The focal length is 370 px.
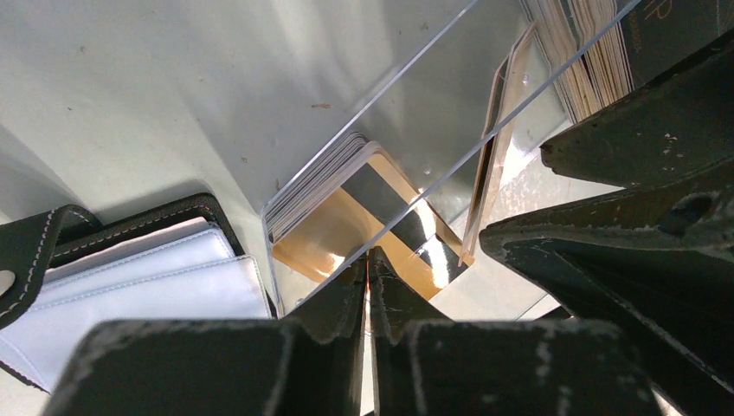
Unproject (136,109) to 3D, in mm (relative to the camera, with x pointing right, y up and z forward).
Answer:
(-77, 32, 121)

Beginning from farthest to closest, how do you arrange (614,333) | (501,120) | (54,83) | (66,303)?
(501,120) → (66,303) → (54,83) → (614,333)

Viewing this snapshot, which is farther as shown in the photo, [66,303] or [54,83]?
[66,303]

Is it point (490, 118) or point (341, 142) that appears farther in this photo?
point (490, 118)

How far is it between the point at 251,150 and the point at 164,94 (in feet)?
0.112

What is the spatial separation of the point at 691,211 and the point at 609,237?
1.8 centimetres

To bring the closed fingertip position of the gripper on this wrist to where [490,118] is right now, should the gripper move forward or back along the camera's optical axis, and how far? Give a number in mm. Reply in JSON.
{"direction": "forward", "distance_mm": 26}

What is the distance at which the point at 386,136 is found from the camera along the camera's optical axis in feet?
0.525

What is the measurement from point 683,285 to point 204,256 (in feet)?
0.503

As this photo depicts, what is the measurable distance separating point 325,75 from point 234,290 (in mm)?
100

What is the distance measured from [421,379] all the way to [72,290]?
6.20 inches

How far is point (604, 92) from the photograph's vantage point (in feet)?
0.468

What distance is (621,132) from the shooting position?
124mm

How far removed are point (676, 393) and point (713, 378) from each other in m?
0.012

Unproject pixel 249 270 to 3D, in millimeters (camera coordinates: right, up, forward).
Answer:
(-52, -27, 162)

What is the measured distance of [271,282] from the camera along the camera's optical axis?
0.590 feet

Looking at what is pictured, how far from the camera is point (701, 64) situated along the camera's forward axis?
0.097 meters

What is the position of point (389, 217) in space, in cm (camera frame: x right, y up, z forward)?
(0.7, -0.4, 14.5)

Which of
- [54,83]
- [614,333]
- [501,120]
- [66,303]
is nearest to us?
[614,333]

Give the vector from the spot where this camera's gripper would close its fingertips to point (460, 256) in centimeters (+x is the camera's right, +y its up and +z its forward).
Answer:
(4.4, -0.3, 2.6)

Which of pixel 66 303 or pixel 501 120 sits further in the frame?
pixel 501 120

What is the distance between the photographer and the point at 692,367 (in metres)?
0.079

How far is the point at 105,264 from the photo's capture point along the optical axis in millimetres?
138

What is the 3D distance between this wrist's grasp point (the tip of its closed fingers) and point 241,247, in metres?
0.056

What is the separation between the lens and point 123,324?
0.113 ft

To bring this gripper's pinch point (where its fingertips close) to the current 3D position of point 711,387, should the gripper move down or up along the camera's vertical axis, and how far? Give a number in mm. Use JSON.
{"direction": "down", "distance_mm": 18}

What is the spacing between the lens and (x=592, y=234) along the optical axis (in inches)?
3.40
